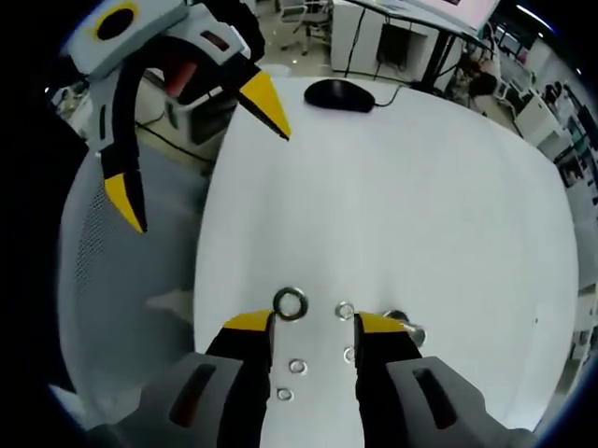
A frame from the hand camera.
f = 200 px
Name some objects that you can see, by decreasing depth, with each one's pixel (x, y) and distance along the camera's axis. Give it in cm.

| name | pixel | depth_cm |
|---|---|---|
| black computer mouse | [331, 93] | 25.0 |
| black metal ring | [295, 291] | 19.6 |
| silver metal bolt | [345, 311] | 18.8 |
| silver metal bolt | [349, 352] | 17.4 |
| silver metal bolt | [299, 367] | 17.2 |
| silver metal bolt | [282, 394] | 16.1 |
| silver metal bolt | [418, 333] | 11.7 |

